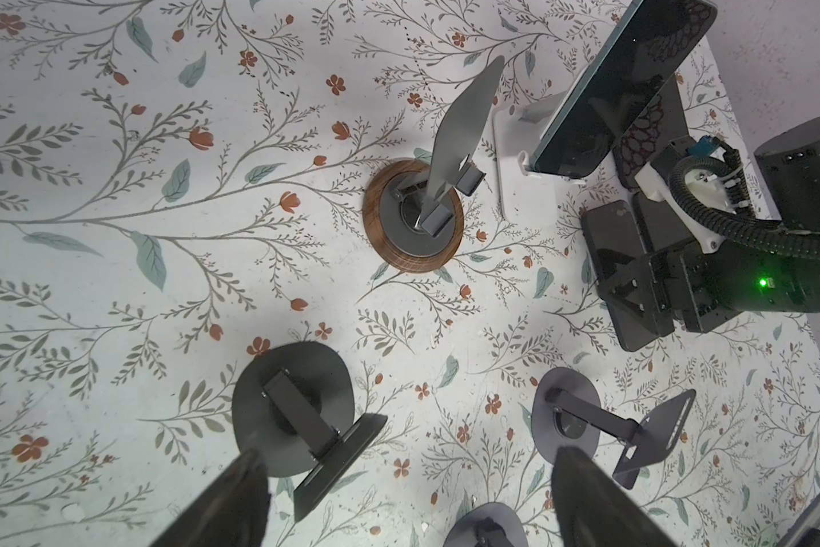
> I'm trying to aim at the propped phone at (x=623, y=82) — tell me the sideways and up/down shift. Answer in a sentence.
Shift 16.0 cm right and 6.4 cm up.
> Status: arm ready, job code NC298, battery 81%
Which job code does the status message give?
NC298
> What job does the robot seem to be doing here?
It seems to be handling phones and placing them on the stands set out on the table.
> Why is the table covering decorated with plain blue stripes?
It isn't striped; it has a pattern of leafy vines and small reddish flowers.
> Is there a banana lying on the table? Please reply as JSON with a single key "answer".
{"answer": "no"}
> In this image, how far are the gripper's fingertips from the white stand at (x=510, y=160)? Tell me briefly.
About 32.9 cm.
